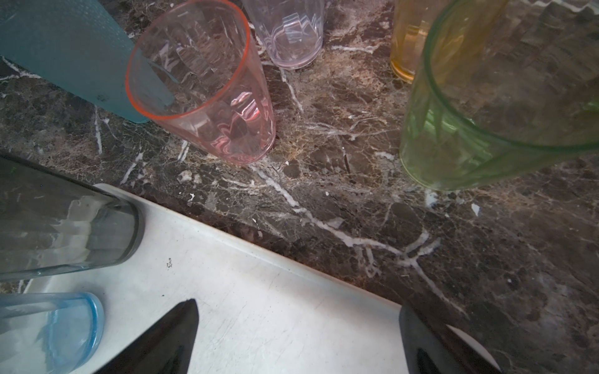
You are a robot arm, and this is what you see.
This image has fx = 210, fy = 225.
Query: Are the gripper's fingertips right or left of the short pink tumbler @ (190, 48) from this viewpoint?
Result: right
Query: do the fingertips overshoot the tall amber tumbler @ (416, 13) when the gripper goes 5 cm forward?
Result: no
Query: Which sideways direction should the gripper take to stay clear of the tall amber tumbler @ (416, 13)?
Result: left
